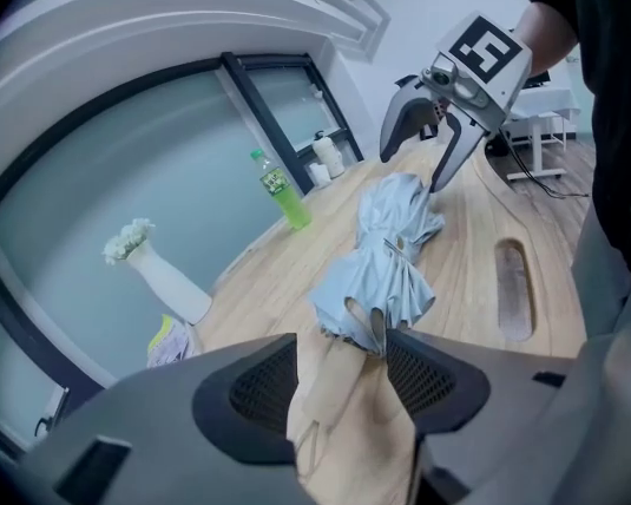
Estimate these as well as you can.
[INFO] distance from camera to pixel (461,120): 12.2 centimeters
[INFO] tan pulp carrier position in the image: no tan pulp carrier visible
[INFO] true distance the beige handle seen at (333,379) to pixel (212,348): 27.1 centimeters
